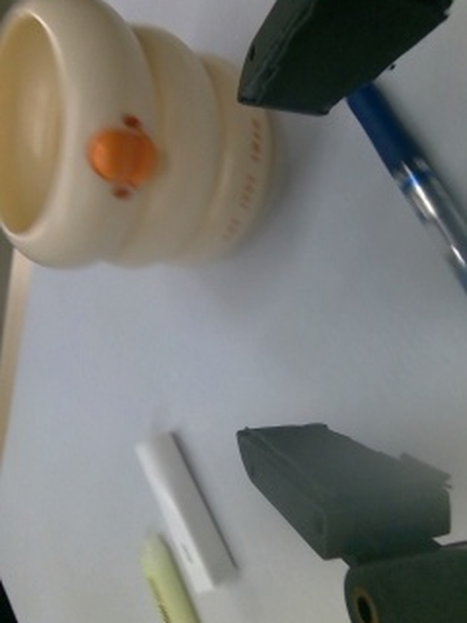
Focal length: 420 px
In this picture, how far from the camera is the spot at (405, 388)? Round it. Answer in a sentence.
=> Its depth is about 6 inches.
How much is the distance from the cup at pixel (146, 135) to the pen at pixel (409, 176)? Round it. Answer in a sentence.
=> My estimate is 4 inches.
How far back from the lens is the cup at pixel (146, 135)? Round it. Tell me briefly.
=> About 6 inches from the camera.
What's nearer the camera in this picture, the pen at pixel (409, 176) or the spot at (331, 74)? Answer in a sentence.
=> I'd say the spot at (331, 74).
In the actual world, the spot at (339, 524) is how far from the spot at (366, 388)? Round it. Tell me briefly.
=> Roughly 5 inches.
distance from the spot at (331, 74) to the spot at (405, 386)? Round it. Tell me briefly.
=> Close to 5 inches.
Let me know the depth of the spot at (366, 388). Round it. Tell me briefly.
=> About 7 inches from the camera.
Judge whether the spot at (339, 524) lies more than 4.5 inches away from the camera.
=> no
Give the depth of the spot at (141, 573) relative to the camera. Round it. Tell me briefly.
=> Looks like 12 inches.
